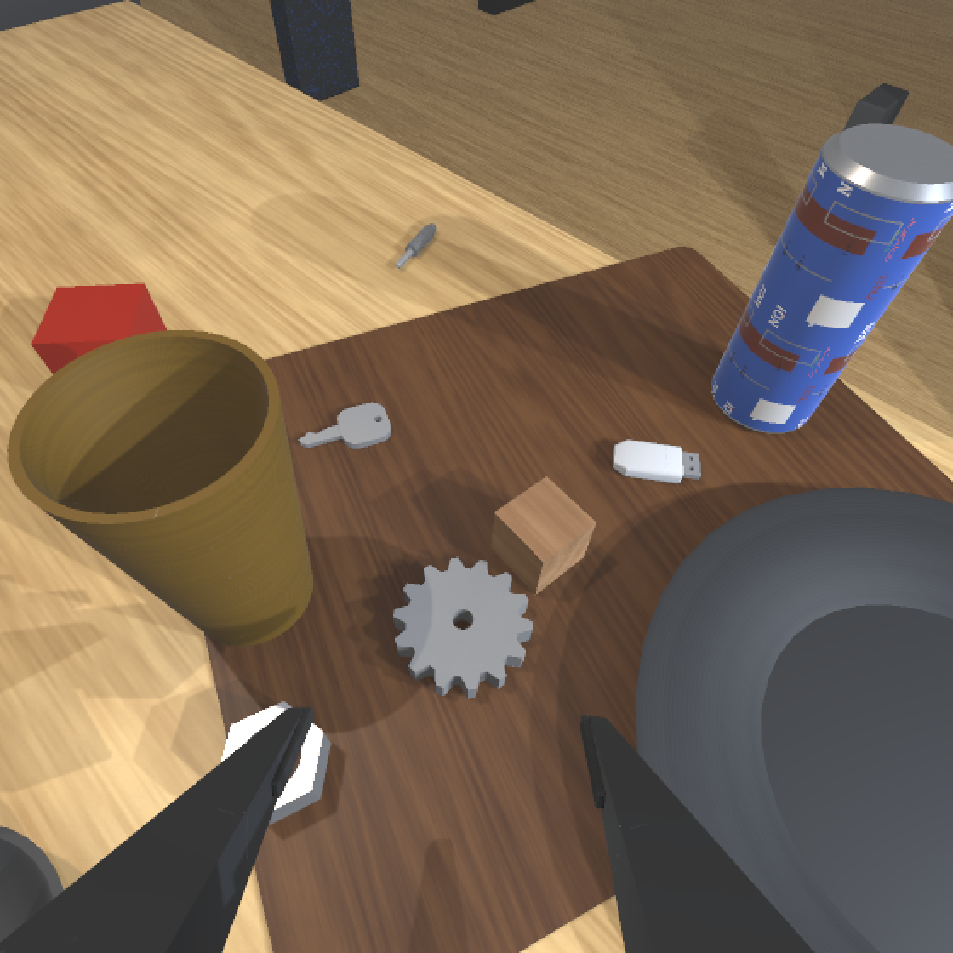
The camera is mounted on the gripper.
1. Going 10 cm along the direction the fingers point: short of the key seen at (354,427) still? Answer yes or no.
yes
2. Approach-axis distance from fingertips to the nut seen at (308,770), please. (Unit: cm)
The nut seen at (308,770): 3.7 cm.
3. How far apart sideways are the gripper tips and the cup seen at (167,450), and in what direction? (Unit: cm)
10.5 cm left, more or less.
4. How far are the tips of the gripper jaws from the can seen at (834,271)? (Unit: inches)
Looks like 8.8 in.
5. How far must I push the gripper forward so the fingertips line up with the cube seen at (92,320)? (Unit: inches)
The cube seen at (92,320): 6.7 in.
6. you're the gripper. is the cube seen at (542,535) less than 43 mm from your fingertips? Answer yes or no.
no
